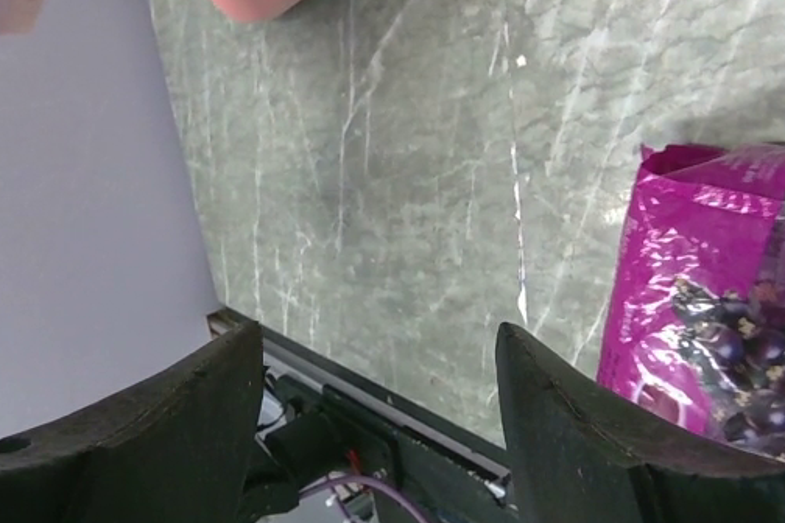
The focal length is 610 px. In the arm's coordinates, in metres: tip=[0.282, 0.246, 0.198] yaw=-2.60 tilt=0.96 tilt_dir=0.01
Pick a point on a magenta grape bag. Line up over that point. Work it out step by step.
Magenta grape bag: pixel (746, 335)
Going straight down, the gripper lands at: (651, 223)
Error right in the image ≈ 0.041 m
Error up in the image ≈ -0.026 m
Image right, in the arm's axes = (cos(yaw), sin(yaw)) = (cos(-2.60), sin(-2.60)) = (-0.857, -0.516)
Image up, in the arm's axes = (-sin(yaw), cos(yaw)) = (0.516, -0.857)
Move = error right × image right + error up × image up = 0.041 × (-0.857, -0.516) + (-0.026) × (0.516, -0.857) = (-0.049, 0.001) m
New position = tip + move = (0.282, 0.246) + (-0.049, 0.001) = (0.233, 0.247) m
Length of the move = √((-0.049)² + 0.001²) = 0.049 m
Already lined up (within 0.02 m)? 0.049 ≥ 0.02, so no
